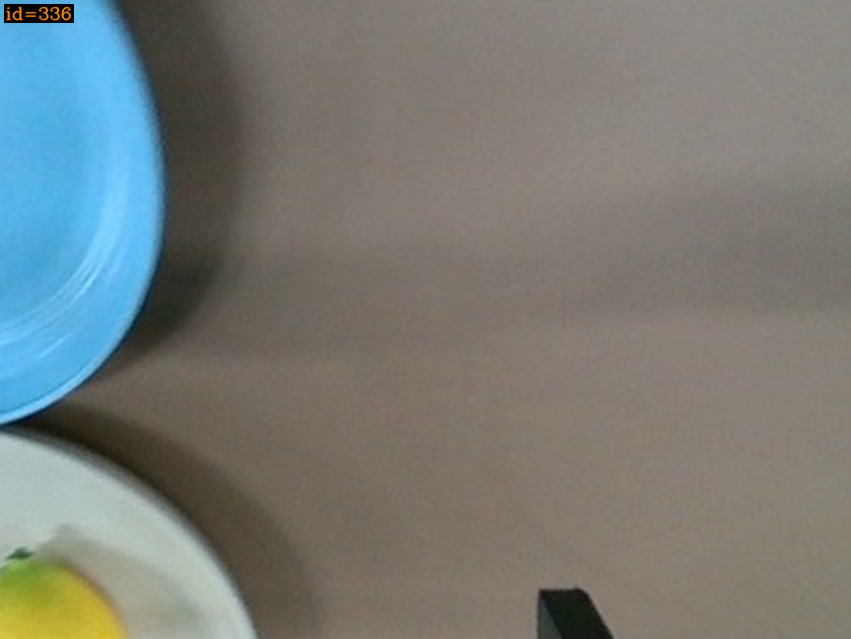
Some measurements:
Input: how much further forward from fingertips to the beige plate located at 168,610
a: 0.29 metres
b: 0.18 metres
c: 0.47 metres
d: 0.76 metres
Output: b: 0.18 metres
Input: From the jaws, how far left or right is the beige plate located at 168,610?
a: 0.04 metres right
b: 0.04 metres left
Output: b: 0.04 metres left
